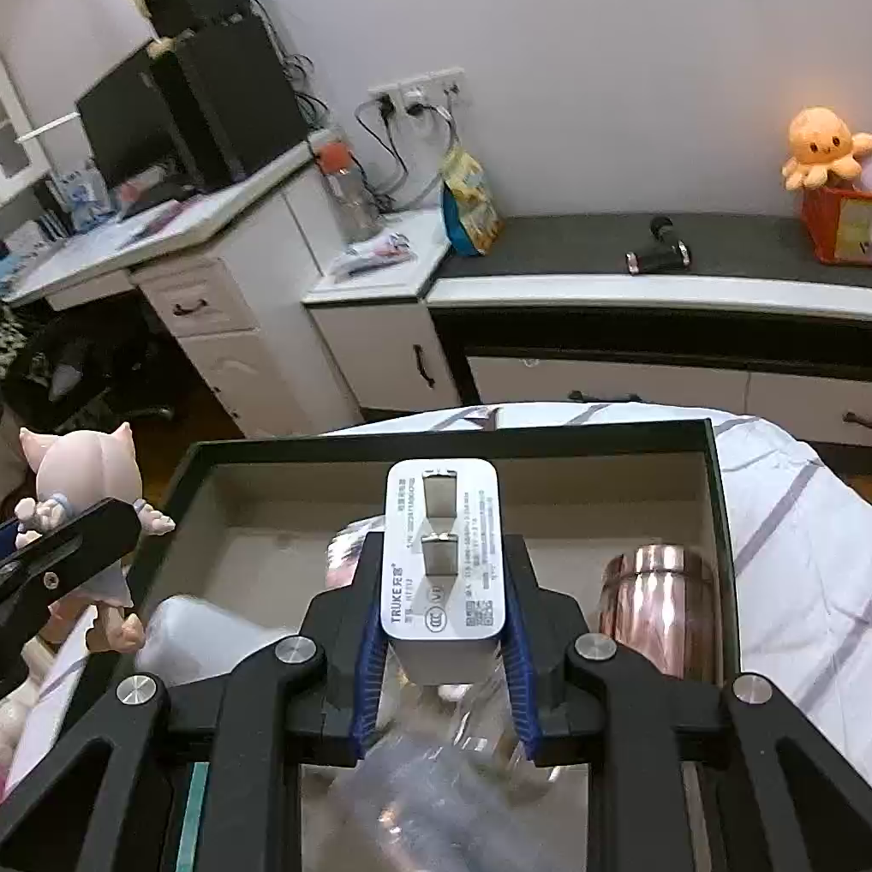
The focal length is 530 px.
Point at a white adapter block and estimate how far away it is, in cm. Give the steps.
Position in the image: (443, 606)
Endpoints: (382, 572), (503, 572)
Size in the image = 503 − 382 = 121 px
Actual size ≈ 2.3 cm
Depth = focal length × actual size / size in the image = 530 × 2.3 / 121 = 10.1 cm
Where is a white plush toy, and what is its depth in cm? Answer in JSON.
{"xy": [81, 467], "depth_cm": 14.1}
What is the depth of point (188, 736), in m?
0.06
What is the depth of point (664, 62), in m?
0.82
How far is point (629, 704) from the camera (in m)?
0.07
